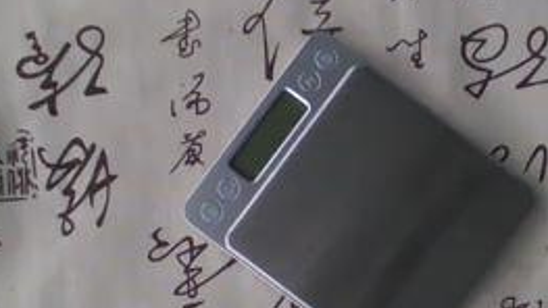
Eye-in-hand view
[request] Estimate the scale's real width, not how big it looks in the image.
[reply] About 0.123 meters, judging by the image.
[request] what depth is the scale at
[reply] Maybe 0.410 meters.
